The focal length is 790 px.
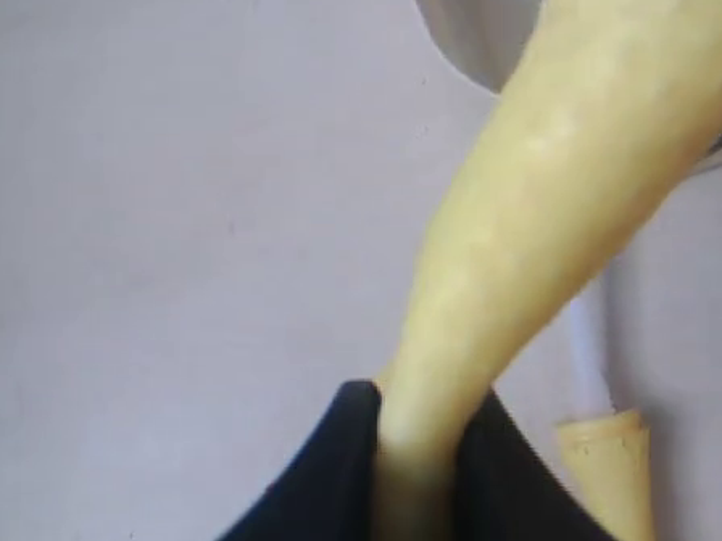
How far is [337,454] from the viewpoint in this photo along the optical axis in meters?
0.09

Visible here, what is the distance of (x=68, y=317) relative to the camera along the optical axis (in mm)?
430

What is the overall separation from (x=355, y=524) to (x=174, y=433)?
0.33 m

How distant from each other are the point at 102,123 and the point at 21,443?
175 mm

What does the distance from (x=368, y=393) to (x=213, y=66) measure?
37.3cm

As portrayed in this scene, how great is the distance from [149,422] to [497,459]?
0.34 metres

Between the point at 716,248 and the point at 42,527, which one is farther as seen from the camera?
the point at 42,527

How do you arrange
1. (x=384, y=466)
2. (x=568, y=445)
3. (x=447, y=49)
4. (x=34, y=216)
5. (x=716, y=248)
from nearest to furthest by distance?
1. (x=384, y=466)
2. (x=447, y=49)
3. (x=568, y=445)
4. (x=716, y=248)
5. (x=34, y=216)

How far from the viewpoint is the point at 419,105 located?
1.372 feet

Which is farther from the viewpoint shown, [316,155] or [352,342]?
[316,155]

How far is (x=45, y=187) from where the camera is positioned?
452 millimetres

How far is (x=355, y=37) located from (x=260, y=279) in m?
0.14

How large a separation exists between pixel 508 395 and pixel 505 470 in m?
0.29

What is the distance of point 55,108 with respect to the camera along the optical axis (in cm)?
46.4

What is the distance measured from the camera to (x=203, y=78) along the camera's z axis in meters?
0.45

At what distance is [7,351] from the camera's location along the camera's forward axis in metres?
0.43

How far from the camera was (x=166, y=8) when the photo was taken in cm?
46.7

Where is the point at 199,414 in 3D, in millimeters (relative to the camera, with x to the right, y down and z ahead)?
(-79, 71, 402)

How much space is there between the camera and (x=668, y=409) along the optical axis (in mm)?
357

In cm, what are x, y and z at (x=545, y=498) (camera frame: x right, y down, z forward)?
(2.0, 2.4, 8.5)

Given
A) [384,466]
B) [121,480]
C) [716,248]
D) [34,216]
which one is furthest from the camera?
[34,216]

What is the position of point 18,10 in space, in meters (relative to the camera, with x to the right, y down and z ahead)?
(-0.206, -0.157, 0.488)

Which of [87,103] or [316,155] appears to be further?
[87,103]
